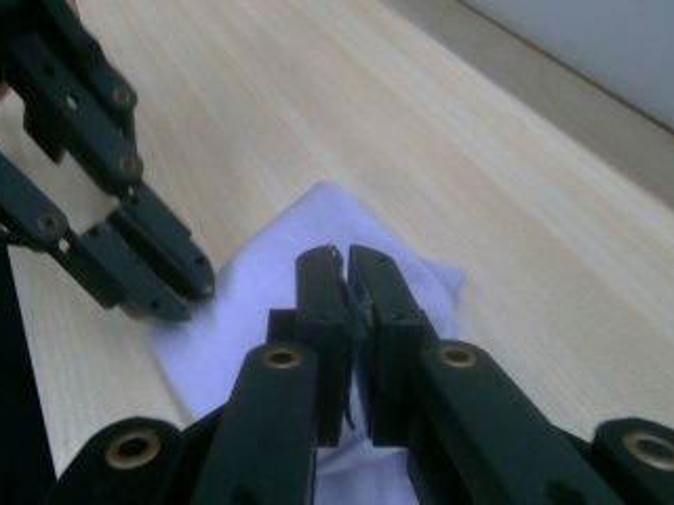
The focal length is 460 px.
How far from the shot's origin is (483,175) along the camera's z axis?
0.631 ft

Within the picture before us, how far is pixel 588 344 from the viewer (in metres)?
0.154

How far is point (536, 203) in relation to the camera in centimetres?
18.4

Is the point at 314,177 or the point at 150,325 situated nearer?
the point at 150,325

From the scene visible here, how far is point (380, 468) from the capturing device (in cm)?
12.6

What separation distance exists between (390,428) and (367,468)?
0.061 metres

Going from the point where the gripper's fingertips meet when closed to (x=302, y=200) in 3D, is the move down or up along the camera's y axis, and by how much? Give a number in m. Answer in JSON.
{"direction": "up", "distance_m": 0.027}

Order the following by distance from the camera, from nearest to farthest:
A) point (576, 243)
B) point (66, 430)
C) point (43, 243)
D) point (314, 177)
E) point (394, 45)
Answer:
1. point (43, 243)
2. point (66, 430)
3. point (576, 243)
4. point (314, 177)
5. point (394, 45)

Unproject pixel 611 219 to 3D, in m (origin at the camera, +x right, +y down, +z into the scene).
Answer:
(0.101, -0.012, 0.178)

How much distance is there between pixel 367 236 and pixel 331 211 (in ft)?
0.059

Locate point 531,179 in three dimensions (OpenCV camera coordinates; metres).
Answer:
(0.077, -0.029, 0.190)

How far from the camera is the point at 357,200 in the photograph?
0.190 meters

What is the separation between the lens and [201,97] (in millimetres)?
231

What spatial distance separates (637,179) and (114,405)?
8.31 inches

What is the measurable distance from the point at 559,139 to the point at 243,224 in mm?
137

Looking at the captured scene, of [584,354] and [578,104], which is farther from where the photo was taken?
[578,104]

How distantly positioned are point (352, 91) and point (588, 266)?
0.129 m

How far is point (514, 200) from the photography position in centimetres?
18.5

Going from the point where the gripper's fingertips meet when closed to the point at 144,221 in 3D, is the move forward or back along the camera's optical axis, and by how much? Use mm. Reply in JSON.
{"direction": "forward", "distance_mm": 20}

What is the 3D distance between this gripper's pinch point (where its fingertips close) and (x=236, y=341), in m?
0.058

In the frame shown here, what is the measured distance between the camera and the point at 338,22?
256 mm

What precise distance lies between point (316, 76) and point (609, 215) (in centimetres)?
14.5

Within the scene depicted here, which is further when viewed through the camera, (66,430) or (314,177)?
(314,177)

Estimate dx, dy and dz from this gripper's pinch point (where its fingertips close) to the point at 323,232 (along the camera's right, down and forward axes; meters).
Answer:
(-0.005, -0.014, 0.065)

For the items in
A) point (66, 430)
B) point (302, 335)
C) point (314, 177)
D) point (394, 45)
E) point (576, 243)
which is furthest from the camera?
point (394, 45)

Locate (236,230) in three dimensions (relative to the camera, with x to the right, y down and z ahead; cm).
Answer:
(-4.1, -0.9, 18.6)

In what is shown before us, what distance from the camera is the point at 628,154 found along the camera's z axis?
0.193 meters
